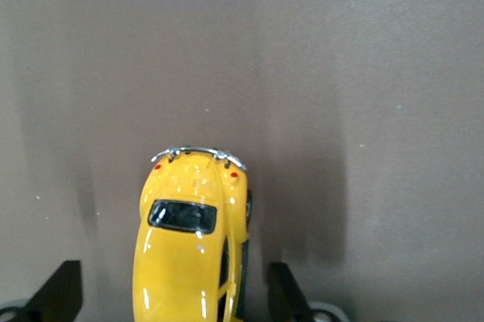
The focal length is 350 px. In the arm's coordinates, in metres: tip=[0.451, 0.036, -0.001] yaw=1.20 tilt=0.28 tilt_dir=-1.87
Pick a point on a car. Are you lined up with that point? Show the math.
Car: at (192, 261)
Going straight down, the gripper lands at: (178, 272)
Error right in the image ≈ 0.017 m
Error up in the image ≈ 0.023 m
Image right, in the arm's axes = (cos(yaw), sin(yaw)) = (cos(1.20), sin(1.20)) = (0.362, 0.932)
Image up, in the arm's axes = (-sin(yaw), cos(yaw)) = (-0.932, 0.362)
Move = error right × image right + error up × image up = 0.017 × (0.362, 0.932) + 0.023 × (-0.932, 0.362) = (-0.015, 0.024) m
Target = tip + move = (0.451, 0.036) + (-0.015, 0.024) = (0.436, 0.060) m
Length of the move = √((-0.015)² + 0.024²) = 0.028 m
Lined up (within 0.02 m)? 0.028 ≥ 0.02, so no
